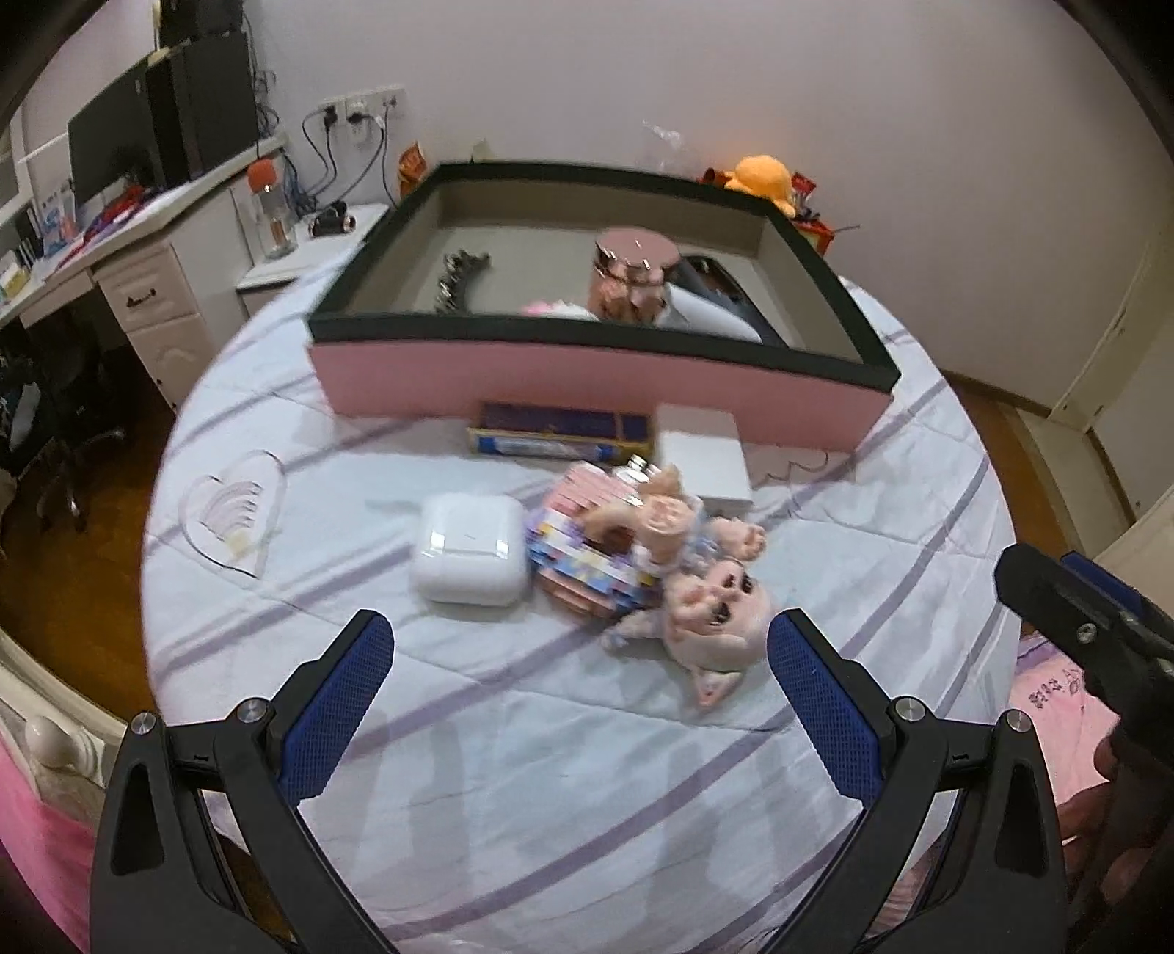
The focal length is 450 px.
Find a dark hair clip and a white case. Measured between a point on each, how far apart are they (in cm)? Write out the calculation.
Dark hair clip: pixel (456, 275), depth ~ 25.7 cm
White case: pixel (469, 547), depth ~ 15.2 cm
Gap in the image plane ~ 15.8 cm
Depth gap = 25.7 - 15.2 = 10.5 cm
Distance = sqrt(gap in the image plane**2 + depth gap**2) = sqrt(15.8**2 + 10.5**2) = 19.0 cm
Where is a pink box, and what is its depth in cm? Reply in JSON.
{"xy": [587, 382], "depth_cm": 19.1}
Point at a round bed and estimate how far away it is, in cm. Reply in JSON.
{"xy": [557, 770], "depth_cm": 12.5}
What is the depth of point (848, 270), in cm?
116.0
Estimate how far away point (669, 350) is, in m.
0.178
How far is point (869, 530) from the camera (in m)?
0.188
